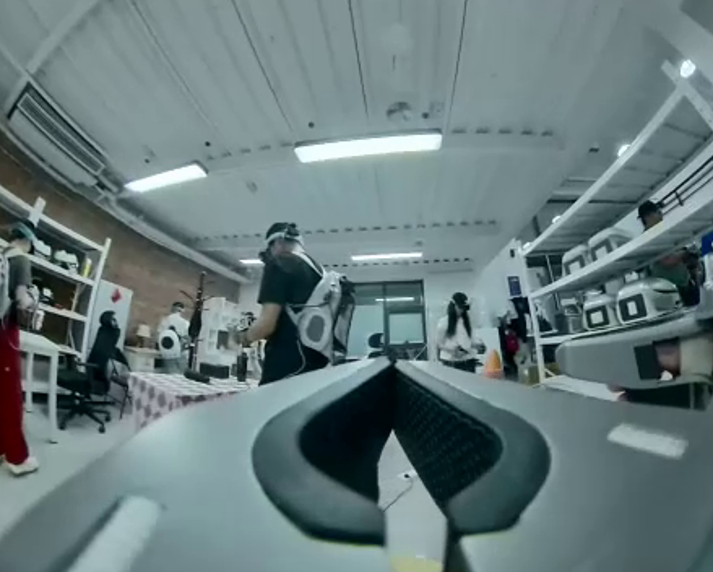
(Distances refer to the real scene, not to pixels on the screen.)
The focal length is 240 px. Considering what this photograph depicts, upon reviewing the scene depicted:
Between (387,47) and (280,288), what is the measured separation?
4.698 feet

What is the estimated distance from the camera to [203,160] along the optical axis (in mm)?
2288

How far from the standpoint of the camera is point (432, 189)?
2.771 metres

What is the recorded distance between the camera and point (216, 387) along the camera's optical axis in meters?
1.387

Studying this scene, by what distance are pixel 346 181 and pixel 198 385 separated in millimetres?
2417

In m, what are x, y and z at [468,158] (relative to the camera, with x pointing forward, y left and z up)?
(2.160, -1.168, 1.319)

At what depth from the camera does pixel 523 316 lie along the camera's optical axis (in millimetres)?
4590

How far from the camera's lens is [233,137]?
78.37 inches

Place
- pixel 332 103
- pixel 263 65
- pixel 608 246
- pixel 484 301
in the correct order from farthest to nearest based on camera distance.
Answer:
pixel 484 301
pixel 332 103
pixel 263 65
pixel 608 246

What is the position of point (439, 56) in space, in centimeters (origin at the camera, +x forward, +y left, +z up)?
(115.5, -53.6, 155.6)

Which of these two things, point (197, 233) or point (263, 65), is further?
point (197, 233)

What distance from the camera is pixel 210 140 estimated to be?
79.25 inches

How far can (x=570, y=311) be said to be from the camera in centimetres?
158.8

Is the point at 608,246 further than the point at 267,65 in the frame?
No

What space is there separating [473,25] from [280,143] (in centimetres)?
193.1

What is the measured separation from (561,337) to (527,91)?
199.1cm

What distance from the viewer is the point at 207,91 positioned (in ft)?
4.819

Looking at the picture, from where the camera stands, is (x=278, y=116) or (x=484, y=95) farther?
(x=278, y=116)

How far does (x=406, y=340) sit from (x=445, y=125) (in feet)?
14.225

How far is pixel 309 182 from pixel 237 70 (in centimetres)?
149.6

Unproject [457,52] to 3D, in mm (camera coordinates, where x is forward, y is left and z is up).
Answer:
(1107, -656, 1567)

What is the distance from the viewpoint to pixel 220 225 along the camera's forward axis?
3.845 m

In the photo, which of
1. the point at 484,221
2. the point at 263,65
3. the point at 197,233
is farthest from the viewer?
the point at 197,233
